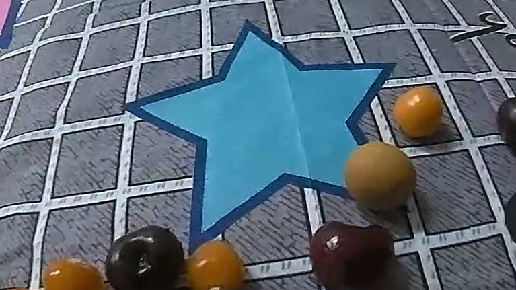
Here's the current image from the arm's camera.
For the dark red plum located at 349,254 versus the tan fruit located at 380,175 in the camera frame, the vertical direction is down.
to get centred horizontally in the frame, the tan fruit located at 380,175 needs to go left.
To reach the horizontal middle of the picture, the dark red plum located at 349,254 must slide left.
